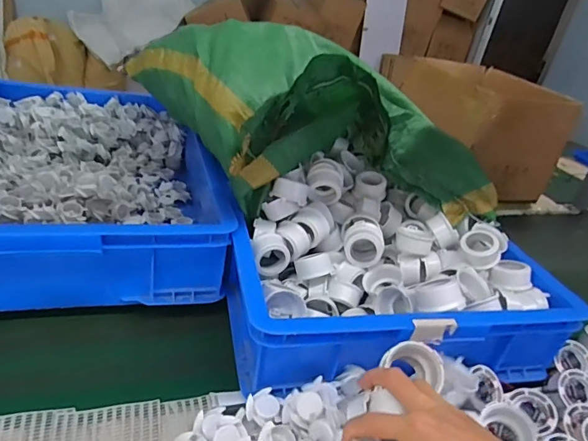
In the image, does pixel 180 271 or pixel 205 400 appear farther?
pixel 180 271

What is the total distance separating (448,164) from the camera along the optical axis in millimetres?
711

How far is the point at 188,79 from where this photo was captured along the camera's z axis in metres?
0.742

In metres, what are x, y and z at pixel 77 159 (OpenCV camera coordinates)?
(-0.405, -0.113, 0.840)

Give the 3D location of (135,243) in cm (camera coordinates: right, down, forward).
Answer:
(-18.1, 2.6, 51.3)

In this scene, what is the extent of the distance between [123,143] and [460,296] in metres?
0.723

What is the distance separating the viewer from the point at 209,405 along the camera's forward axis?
0.477 metres

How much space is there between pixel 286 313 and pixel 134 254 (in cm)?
19.9

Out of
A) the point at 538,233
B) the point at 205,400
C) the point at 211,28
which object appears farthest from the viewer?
the point at 538,233

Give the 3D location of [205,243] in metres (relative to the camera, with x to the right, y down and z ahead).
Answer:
(-0.107, 0.027, 0.541)

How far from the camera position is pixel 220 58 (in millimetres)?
734

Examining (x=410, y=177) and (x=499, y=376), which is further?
(x=410, y=177)

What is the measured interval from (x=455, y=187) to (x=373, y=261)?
0.624 feet

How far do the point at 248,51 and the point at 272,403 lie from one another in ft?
1.862

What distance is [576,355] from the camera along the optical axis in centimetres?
60.1

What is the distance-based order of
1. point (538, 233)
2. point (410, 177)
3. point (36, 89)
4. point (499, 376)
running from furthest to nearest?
1. point (538, 233)
2. point (36, 89)
3. point (410, 177)
4. point (499, 376)

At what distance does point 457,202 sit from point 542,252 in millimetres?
629

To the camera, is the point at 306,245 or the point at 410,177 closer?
the point at 306,245

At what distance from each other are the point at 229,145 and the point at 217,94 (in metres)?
0.098

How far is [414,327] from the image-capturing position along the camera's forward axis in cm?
46.0

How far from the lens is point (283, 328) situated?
43.3 centimetres

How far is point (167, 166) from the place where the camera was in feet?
3.105

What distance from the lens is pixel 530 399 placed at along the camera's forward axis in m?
0.523
